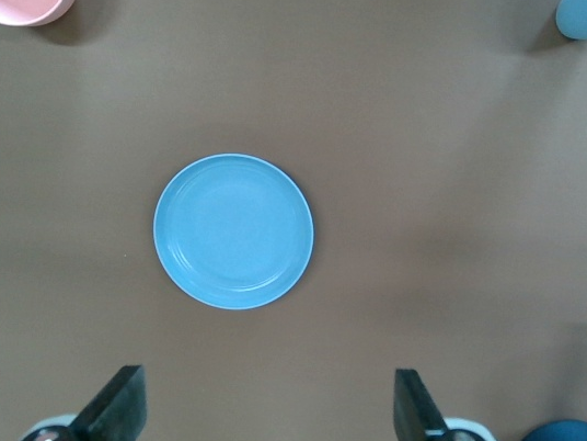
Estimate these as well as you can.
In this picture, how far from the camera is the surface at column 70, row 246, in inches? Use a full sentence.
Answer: Seen from the camera, the surface at column 70, row 246 lies at a depth of 22.1 in.
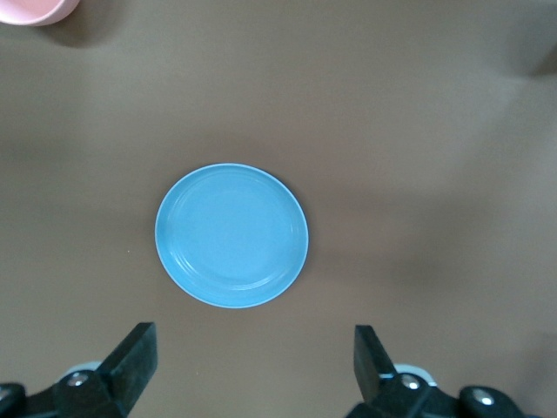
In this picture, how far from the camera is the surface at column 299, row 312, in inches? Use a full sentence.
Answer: Seen from the camera, the surface at column 299, row 312 lies at a depth of 19.2 in.
